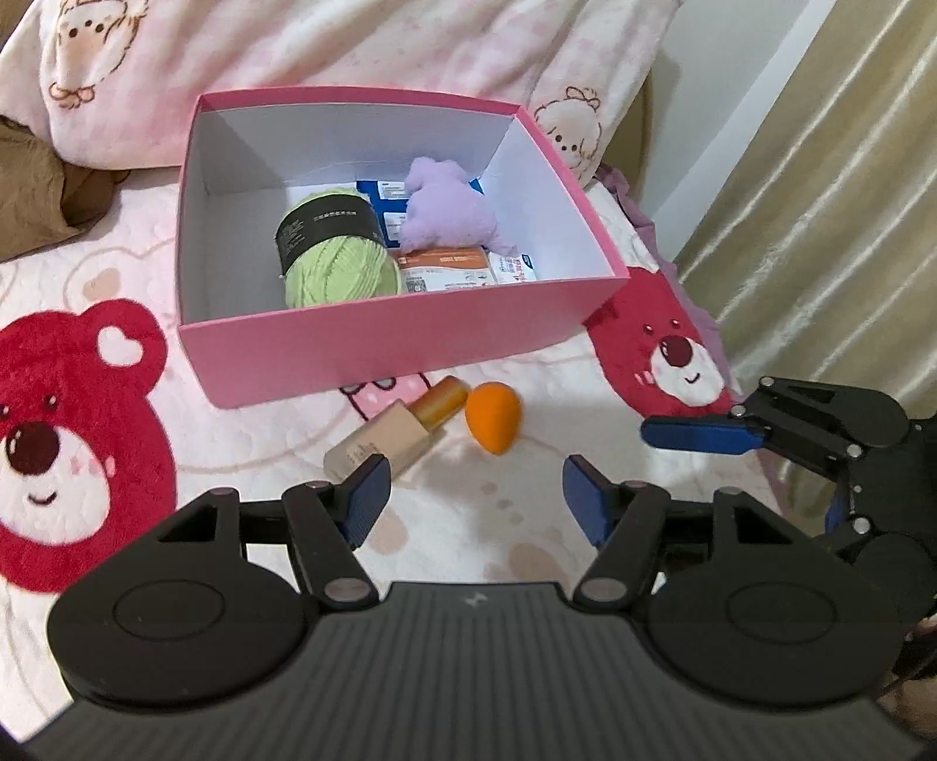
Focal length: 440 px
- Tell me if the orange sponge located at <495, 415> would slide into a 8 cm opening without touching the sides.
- Yes
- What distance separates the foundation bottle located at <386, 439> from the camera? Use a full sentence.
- The estimated depth of the foundation bottle located at <386, 439> from the camera is 26.8 cm.
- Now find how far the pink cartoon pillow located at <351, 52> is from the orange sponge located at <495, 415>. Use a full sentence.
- In the real scene, the orange sponge located at <495, 415> and the pink cartoon pillow located at <351, 52> are separated by 32.9 cm, point to point.
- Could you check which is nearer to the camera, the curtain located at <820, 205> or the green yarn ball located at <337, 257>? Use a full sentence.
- The nearer to the camera, of the curtain located at <820, 205> and the green yarn ball located at <337, 257>, is the green yarn ball.
